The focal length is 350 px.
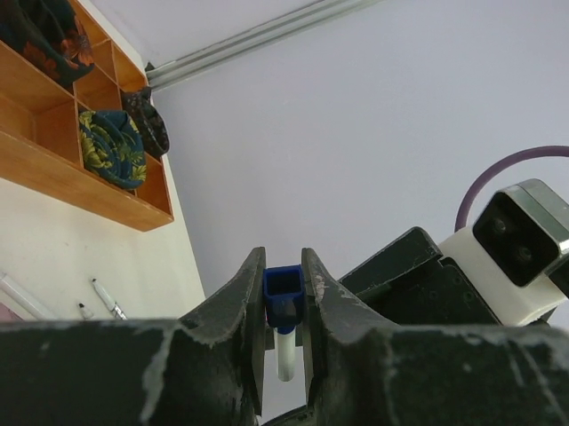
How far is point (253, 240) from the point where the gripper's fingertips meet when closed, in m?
0.54

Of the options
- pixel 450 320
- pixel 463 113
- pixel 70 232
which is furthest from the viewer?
pixel 463 113

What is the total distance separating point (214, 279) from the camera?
68.0cm

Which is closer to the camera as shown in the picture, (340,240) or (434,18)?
(340,240)

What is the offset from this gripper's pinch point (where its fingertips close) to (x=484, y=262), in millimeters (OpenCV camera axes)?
(106, 7, 35)

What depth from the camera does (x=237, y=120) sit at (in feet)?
2.42

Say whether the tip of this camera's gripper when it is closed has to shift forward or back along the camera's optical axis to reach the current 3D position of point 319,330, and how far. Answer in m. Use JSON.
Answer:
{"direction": "back", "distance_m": 0.081}

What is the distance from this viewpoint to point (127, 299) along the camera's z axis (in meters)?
0.39

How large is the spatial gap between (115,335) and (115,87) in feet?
1.61

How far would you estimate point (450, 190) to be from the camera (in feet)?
2.11

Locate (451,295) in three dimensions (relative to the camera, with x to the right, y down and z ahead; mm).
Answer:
(86, 45, 184)

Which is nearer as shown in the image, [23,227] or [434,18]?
[23,227]

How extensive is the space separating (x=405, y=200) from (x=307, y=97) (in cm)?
29.2

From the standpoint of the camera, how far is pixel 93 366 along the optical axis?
0.104 ft

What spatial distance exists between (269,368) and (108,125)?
19.29 inches

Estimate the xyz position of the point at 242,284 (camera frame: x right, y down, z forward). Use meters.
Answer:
(-0.014, 0.021, 0.103)

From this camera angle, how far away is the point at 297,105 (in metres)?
0.72

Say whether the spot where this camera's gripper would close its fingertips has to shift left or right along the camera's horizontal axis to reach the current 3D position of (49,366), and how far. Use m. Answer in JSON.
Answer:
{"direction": "left", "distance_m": 0.020}

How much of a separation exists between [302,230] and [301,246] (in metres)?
0.03

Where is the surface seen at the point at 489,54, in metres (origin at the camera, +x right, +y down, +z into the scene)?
(0.396, -0.313, 0.680)

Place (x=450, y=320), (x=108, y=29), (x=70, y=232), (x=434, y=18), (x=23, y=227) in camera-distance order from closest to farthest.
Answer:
(x=450, y=320)
(x=23, y=227)
(x=70, y=232)
(x=108, y=29)
(x=434, y=18)

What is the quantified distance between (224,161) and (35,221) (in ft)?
1.46

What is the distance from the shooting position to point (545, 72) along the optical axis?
2.157 ft

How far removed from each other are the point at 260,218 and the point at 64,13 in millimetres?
441

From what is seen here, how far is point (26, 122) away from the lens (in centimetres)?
33.3

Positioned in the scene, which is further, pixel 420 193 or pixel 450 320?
pixel 420 193

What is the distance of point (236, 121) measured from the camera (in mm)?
737
